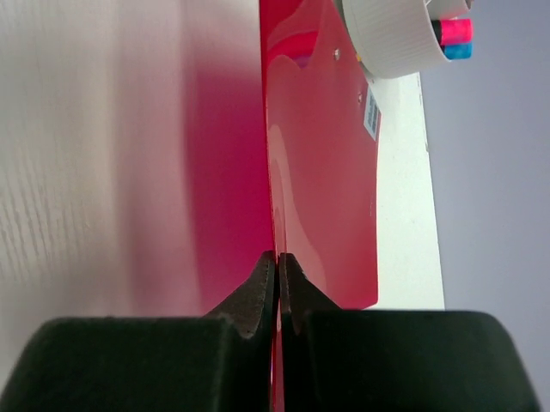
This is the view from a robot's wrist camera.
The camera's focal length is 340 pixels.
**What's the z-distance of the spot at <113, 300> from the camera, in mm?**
~170 mm.

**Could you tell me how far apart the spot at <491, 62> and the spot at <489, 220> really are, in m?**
~0.253 m.

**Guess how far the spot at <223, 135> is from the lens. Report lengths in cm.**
~23.3 cm.

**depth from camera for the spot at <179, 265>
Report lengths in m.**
~0.200 m.

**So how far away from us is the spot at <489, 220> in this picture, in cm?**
~55.7 cm.

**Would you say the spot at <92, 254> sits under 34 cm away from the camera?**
Yes.

